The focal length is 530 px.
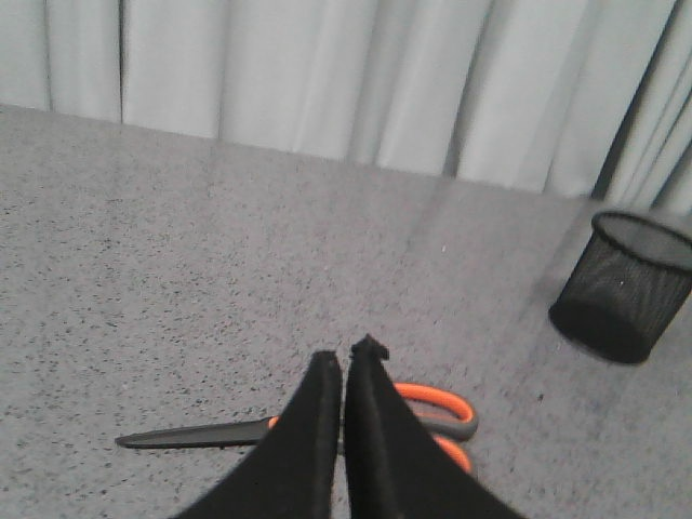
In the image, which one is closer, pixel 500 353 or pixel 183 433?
pixel 183 433

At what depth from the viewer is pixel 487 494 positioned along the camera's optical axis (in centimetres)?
6.6

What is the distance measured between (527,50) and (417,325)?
1.282ft

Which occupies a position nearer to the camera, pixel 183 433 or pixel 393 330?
pixel 183 433

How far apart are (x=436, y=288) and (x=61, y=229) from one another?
0.995ft

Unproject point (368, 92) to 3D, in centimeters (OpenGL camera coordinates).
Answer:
(2.6, 17.5, -64.0)

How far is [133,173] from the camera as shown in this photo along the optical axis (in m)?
0.510

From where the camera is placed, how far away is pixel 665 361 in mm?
441

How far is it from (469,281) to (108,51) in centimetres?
43.3

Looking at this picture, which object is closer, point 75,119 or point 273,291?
point 273,291

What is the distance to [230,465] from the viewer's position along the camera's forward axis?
27.2 centimetres

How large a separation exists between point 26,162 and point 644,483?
1.760 ft

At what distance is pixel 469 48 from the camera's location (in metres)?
0.623

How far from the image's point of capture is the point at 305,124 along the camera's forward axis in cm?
62.9

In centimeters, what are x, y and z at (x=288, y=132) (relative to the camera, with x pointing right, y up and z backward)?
(-7.0, 12.6, -63.5)

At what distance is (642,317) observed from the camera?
1.312 feet

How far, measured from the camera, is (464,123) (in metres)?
0.689
